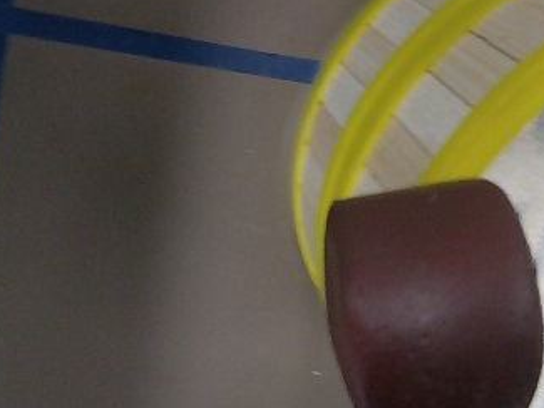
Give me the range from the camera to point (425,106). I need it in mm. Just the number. 233
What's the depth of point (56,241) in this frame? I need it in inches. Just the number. 12.8
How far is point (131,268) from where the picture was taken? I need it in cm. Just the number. 33.7
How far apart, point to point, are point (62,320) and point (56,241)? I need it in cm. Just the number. 3.7
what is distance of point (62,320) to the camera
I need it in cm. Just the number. 34.2
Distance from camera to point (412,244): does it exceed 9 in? Nope.
